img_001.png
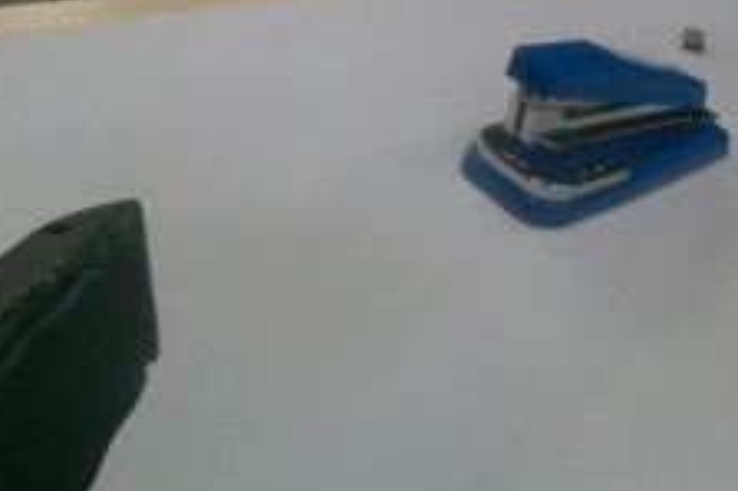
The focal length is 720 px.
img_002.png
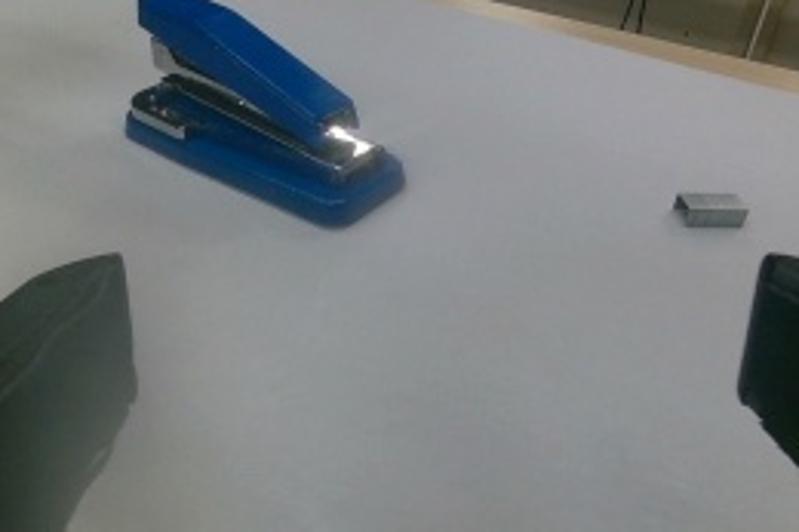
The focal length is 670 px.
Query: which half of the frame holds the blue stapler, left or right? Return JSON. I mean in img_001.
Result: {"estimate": "right"}
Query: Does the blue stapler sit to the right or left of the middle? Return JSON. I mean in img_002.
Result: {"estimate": "left"}
